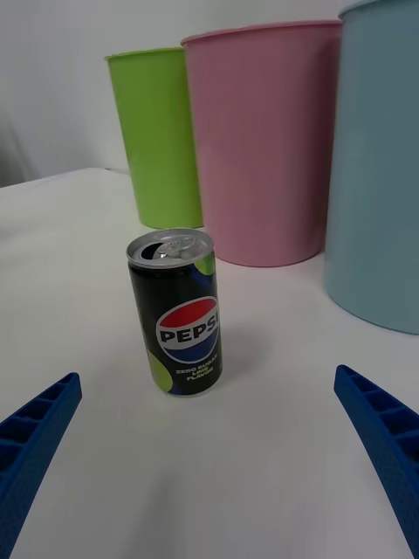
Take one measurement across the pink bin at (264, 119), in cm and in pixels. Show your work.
Actual span ≈ 21.7 cm
Edges: (260, 26), (289, 263)
Apparent span = √((289 - 260)² + (263 - 26)²) = 239 px
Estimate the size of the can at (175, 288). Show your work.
Actual span ≈ 11.1 cm
Edges: (166, 230), (192, 394)
Apparent span = √((192 - 166)² + (394 - 230)²) = 166 px
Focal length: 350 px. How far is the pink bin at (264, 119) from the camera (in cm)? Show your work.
Distance from the camera = focal length × actual span / apparent span = 350 × 21.7 / 239 = 31.8 cm
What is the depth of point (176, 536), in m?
0.16
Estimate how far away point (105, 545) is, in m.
0.16
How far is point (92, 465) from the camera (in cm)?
19.6
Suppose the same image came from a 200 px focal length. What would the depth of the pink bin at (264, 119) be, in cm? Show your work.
Distance from the camera = focal length × actual span / apparent span = 200 × 21.7 / 239 = 18.2 cm
